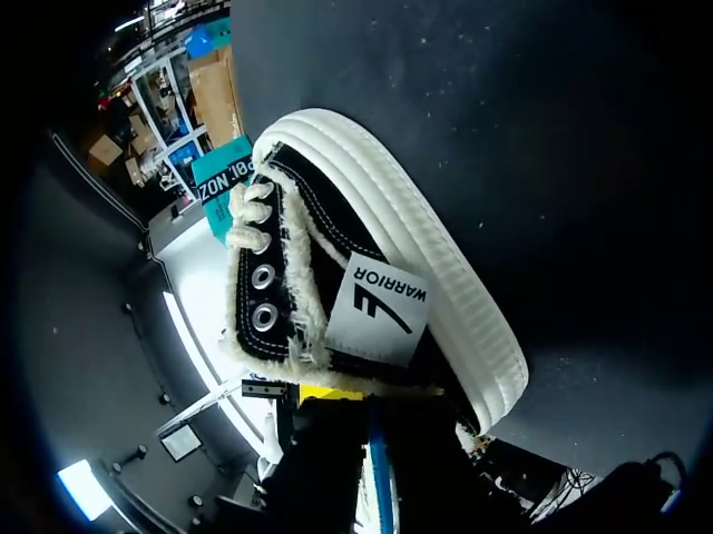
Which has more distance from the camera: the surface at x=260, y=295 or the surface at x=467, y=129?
The surface at x=260, y=295.
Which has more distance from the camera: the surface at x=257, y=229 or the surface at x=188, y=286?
The surface at x=188, y=286.
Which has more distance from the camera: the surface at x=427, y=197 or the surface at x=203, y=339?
The surface at x=203, y=339.
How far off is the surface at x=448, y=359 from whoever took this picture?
8cm.
